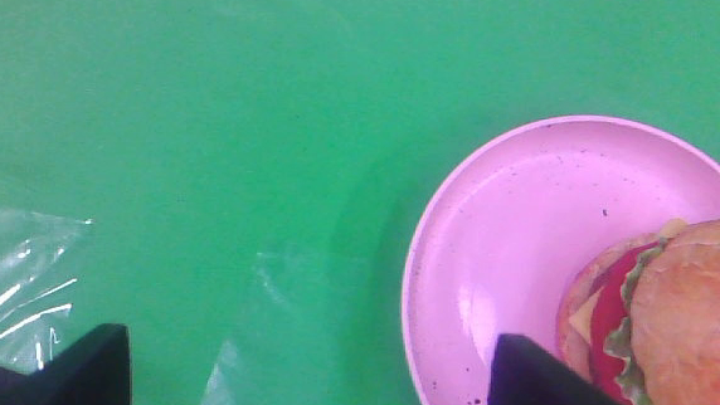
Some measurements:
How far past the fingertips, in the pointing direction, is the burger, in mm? 139 mm more.
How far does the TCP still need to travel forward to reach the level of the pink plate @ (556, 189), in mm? About 232 mm along the axis.
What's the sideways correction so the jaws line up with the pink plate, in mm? Best guess: 139 mm to the right.
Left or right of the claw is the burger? Looks like right.
